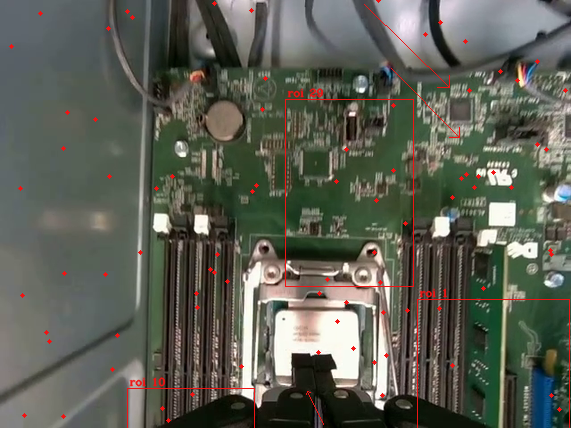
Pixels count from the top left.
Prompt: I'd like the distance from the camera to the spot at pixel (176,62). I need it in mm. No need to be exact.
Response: 205mm.

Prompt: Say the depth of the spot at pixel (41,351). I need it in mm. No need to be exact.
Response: 117mm.

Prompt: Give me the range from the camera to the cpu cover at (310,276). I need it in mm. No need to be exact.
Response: 180mm.

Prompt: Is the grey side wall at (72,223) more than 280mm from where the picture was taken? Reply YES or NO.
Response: NO.

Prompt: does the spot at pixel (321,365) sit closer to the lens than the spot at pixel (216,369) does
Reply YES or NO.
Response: YES.

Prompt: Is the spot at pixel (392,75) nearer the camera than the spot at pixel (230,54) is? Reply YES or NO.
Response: YES.

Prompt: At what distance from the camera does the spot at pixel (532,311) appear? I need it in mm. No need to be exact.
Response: 179mm.

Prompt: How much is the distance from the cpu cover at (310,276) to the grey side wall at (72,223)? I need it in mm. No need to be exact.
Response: 108mm.

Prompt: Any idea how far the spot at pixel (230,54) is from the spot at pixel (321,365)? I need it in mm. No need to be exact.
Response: 169mm.

